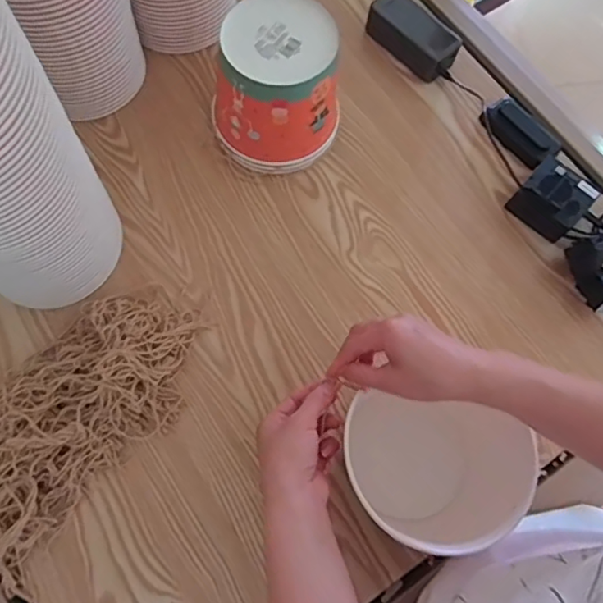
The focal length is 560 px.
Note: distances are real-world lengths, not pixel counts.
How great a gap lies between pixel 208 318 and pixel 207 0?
42.1 centimetres

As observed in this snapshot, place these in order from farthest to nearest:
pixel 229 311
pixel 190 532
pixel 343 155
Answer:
pixel 343 155, pixel 229 311, pixel 190 532

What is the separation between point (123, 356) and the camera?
0.561 meters

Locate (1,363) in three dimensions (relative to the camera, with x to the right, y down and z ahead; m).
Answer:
(-0.334, 0.068, 0.612)

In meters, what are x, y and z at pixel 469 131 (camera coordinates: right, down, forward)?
(0.225, -0.228, 0.748)

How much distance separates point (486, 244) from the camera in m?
0.703

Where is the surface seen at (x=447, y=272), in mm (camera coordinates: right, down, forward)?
(176, -36, 689)

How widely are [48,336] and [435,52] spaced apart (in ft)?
1.986

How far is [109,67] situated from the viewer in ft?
2.166

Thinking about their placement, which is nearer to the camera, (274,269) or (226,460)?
(226,460)

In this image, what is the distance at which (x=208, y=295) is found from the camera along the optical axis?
25.86 inches

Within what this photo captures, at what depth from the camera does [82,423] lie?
55.8 cm

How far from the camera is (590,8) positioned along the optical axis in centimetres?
192.5

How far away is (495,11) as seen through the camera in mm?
1941

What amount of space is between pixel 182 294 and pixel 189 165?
174 millimetres

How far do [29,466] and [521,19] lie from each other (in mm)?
2109

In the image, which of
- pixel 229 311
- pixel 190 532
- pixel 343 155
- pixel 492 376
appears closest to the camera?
pixel 492 376

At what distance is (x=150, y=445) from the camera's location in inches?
23.55

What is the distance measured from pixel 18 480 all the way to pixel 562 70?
2273mm

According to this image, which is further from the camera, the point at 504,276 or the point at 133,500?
the point at 504,276

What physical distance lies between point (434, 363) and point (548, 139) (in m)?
0.432

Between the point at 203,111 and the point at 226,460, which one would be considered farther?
the point at 203,111

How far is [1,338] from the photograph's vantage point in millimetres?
624
